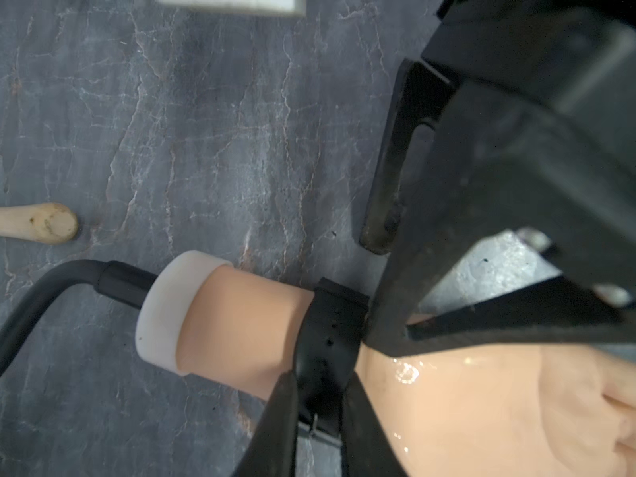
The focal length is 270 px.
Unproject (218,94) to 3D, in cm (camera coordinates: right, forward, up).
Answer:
(-6.1, 16.1, 8.2)

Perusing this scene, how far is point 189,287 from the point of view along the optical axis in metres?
0.107

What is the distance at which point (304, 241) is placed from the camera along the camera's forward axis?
0.149m

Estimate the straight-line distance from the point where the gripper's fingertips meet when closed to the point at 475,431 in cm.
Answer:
6.4

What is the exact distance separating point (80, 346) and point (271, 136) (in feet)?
0.556

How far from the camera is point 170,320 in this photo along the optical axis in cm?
10.2

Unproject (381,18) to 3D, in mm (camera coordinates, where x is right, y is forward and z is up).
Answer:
(36, 151, 117)

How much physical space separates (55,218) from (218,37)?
0.136 m

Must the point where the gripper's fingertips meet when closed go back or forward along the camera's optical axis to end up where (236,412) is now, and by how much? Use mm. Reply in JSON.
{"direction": "forward", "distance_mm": 53}

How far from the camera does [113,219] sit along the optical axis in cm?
16.6

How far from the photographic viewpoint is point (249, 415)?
14.7 cm

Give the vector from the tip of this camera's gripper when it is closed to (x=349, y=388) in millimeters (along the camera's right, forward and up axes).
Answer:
(11, -16, 8)

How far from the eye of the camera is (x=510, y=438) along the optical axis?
0.103 m

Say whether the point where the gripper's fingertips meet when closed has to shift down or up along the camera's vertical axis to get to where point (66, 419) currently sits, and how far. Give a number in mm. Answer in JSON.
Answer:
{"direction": "down", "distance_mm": 55}

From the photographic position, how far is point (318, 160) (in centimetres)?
15.0

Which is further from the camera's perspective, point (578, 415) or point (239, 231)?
point (239, 231)

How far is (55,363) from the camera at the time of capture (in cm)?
16.6

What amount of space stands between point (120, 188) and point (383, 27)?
182 millimetres

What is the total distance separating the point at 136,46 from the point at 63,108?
0.211 feet

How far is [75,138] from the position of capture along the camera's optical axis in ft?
0.570

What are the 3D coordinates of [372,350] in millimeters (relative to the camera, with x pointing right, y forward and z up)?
(20, 102, -39)

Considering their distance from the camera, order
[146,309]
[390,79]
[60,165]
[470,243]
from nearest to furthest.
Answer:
[470,243], [146,309], [390,79], [60,165]

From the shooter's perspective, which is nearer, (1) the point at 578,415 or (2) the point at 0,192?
(1) the point at 578,415

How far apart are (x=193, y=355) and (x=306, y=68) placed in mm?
150

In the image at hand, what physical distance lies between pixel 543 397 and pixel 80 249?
251 mm

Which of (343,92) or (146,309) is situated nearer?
(146,309)

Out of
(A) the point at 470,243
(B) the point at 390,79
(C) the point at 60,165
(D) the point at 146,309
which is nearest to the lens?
(A) the point at 470,243
